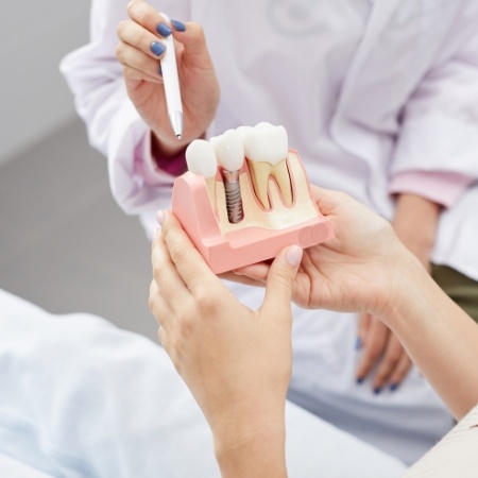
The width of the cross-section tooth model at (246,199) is 100 mm.
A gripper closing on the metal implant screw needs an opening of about 10 mm.
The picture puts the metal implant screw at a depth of 806 mm.
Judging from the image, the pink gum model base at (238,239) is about 98 mm long.
